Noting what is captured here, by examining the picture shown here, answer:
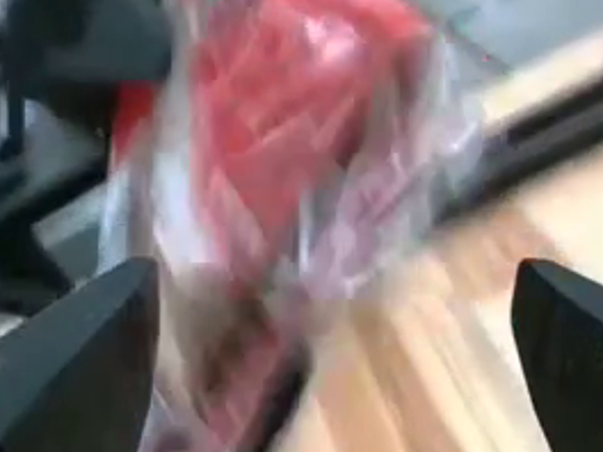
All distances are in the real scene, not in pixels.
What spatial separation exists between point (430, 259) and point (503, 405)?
162 millimetres

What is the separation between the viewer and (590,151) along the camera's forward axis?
25.16 inches

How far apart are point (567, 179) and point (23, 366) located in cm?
60.8

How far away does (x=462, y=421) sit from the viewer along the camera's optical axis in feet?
1.60

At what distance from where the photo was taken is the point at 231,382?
0.412 feet

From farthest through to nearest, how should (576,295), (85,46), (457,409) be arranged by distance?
(457,409) > (85,46) > (576,295)

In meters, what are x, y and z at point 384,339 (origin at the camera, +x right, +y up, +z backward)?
(0.062, -0.084, -0.570)

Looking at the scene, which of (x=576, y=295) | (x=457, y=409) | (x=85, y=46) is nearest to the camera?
(x=576, y=295)

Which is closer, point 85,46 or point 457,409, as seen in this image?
point 85,46

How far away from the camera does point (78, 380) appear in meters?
0.07

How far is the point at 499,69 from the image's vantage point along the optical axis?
2.59 metres

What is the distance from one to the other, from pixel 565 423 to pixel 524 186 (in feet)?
1.88

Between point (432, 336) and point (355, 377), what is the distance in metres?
0.06

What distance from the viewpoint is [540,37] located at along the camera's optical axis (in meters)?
2.64

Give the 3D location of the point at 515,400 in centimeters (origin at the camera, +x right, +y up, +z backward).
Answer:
(13.4, -10.9, -48.1)

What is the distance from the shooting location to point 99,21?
22.2 centimetres

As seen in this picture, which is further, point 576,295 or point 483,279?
point 483,279

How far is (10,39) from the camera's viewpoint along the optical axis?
9.77 inches

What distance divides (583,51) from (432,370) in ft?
1.36

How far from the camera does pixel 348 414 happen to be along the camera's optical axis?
0.53 meters

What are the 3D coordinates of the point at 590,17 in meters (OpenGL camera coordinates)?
(1.028, 0.746, -2.607)

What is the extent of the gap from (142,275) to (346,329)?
507 millimetres
